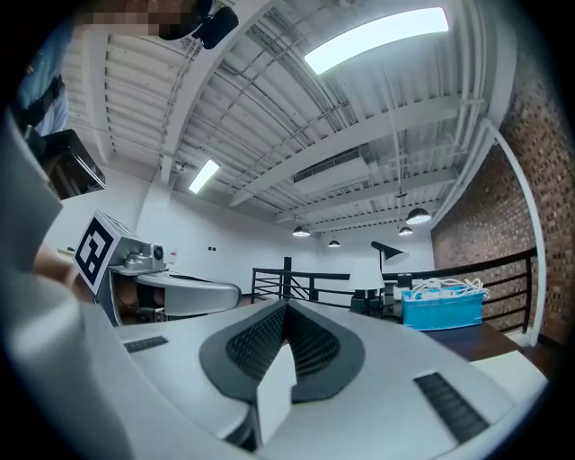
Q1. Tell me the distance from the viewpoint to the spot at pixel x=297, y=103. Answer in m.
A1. 1.403

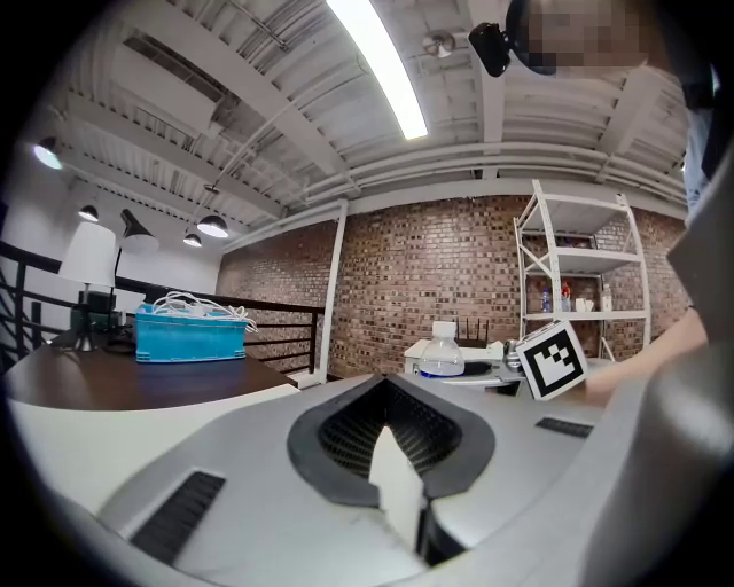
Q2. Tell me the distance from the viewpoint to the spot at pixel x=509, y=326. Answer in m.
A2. 1.305

